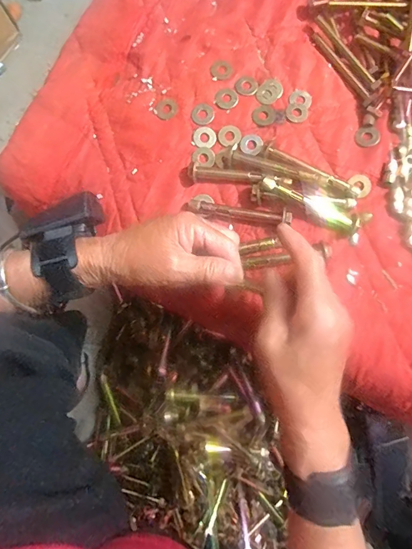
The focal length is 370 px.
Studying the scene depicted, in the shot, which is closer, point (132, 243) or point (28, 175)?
point (132, 243)

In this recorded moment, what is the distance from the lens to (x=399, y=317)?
1.170ft

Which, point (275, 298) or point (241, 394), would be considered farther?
point (241, 394)

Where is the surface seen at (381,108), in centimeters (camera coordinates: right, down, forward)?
(18.9, -17.9, 37.2)

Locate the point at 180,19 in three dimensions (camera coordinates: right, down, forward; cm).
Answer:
(-3.0, -29.3, 39.0)

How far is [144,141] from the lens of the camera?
1.250 ft

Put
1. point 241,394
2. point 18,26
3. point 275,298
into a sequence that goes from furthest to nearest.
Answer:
point 241,394, point 18,26, point 275,298

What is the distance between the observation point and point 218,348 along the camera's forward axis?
0.543 m

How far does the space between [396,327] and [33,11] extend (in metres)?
0.540

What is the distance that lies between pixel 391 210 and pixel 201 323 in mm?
301

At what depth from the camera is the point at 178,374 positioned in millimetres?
530

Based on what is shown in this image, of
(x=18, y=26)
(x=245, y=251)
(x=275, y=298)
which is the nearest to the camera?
(x=275, y=298)

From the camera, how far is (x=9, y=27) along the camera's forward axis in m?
0.379

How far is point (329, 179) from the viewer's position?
360mm

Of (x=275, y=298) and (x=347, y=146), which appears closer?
(x=275, y=298)

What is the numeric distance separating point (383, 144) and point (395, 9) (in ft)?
0.519

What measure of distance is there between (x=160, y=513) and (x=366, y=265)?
1.539 ft

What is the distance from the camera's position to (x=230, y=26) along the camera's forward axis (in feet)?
1.269

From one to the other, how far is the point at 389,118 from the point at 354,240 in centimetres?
14.0

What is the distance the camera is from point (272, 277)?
27.8 centimetres

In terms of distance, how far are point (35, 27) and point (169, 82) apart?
0.184m

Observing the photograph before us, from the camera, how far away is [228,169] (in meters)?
0.367

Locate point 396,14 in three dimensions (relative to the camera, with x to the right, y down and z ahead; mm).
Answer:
(213, -291, 375)
